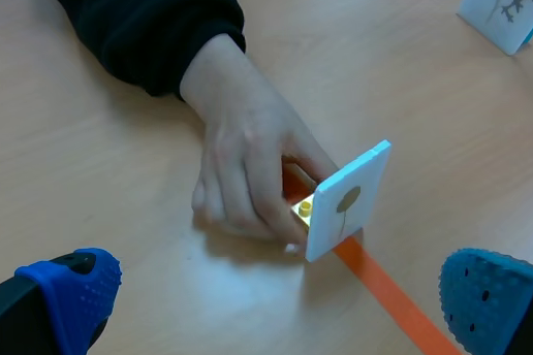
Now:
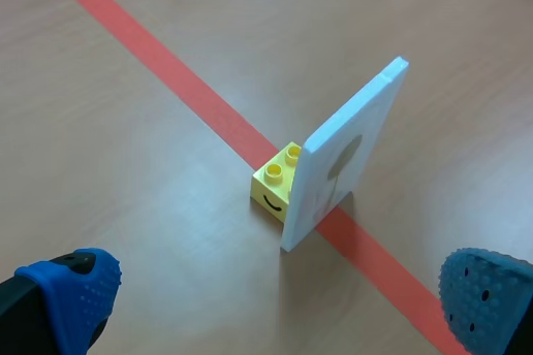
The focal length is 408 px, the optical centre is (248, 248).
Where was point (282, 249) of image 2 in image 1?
[306, 260]
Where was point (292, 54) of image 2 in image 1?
[330, 126]
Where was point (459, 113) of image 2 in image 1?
[454, 176]
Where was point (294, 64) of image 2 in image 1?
[330, 134]
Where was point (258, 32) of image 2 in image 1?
[306, 110]
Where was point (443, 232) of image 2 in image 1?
[430, 262]
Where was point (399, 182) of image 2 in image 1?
[400, 223]
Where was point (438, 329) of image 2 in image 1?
[417, 330]
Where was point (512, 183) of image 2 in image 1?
[491, 231]
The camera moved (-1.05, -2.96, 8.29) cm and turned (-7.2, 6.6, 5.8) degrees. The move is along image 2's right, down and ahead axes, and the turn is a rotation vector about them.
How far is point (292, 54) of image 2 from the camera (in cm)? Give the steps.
Same point in image 1: (330, 126)
Lens distortion: small
With the camera's turn undone = (330, 126) rotated by (7.2, -6.6, -5.8) degrees = (269, 64)
Parallax in x = 269 - 292 = -23 px
Pixels from centre = 269 - 248 = 21 px
Depth = (focal length * move right - pixels from centre * move ahead) / parallax = (408 * (-1.05) - 21 * 8.29) / (-23) = (-428.4 - 174.09) / (-23) = -602.49 / (-23) = 26.2 cm
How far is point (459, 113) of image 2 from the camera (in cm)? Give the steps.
Same point in image 1: (454, 176)
Lens distortion: small
With the camera's turn undone = (454, 176) rotated by (7.2, -6.6, -5.8) degrees = (393, 109)
Parallax in x = 393 - 459 = -66 px
Pixels from centre = 393 - 248 = 145 px
Depth = (focal length * move right - pixels from centre * move ahead) / parallax = (408 * (-1.05) - 145 * 8.29) / (-66) = (-428.4 - 1202.05) / (-66) = -1630.45 / (-66) = 24.7 cm
